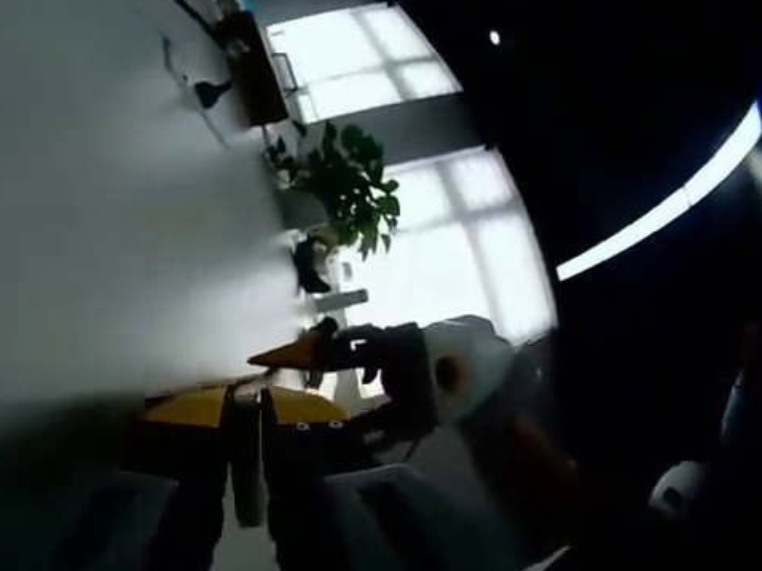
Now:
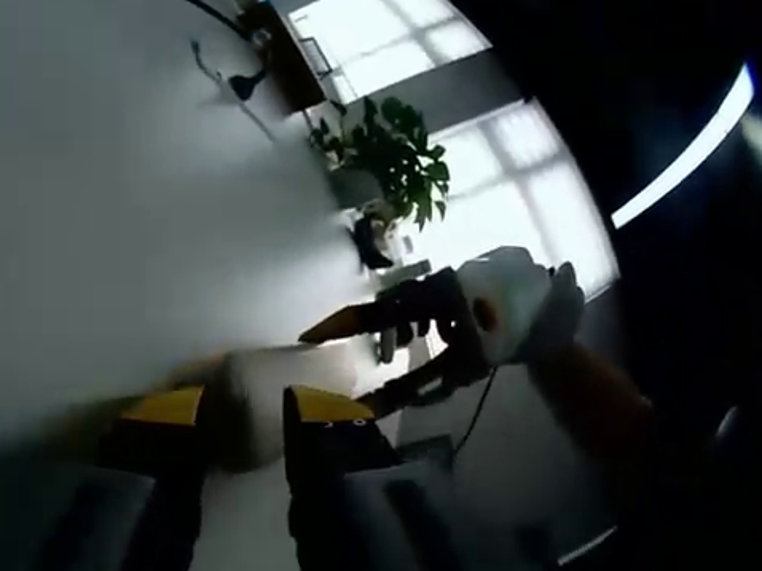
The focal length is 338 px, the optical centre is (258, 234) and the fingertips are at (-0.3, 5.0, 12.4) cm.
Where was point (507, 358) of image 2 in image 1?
[459, 419]
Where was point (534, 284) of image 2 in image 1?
[498, 356]
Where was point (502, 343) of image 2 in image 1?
[459, 406]
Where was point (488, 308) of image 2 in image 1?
[453, 371]
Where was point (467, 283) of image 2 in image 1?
[434, 342]
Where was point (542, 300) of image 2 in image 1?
[503, 372]
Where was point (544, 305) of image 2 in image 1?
[504, 376]
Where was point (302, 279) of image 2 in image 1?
[240, 297]
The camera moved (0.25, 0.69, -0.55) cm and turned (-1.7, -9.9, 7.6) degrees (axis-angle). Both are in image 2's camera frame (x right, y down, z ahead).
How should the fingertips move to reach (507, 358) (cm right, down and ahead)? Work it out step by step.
Match in image 1: (459, 419)
Lens distortion: too large to triangulate
Estimated depth ≈ 15.6 cm
Right of the camera ≈ 15.4 cm
Down from the camera ≈ 7.6 cm
From the fingertips = (right, down, depth) - fingertips = (15.4, 7.6, 15.6) - (-0.3, 5.0, 12.4) = (15.7, 2.6, 3.2) cm
Would closing now pinch that exact spot? no
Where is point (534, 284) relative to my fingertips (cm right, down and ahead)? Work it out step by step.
Match in image 1: (498, 356)
Lens distortion: too large to triangulate
Estimated depth ≈ 15.0 cm
Right of the camera ≈ 16.5 cm
Down from the camera ≈ 3.0 cm
From the fingertips = (right, down, depth) - fingertips = (16.5, 3.0, 15.0) - (-0.3, 5.0, 12.4) = (16.8, -2.0, 2.6) cm
Would closing now pinch that exact spot? no
